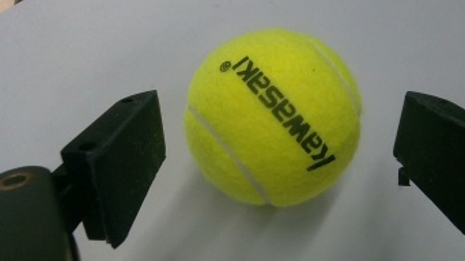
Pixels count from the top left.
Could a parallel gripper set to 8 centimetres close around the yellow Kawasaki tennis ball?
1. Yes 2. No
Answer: 1.
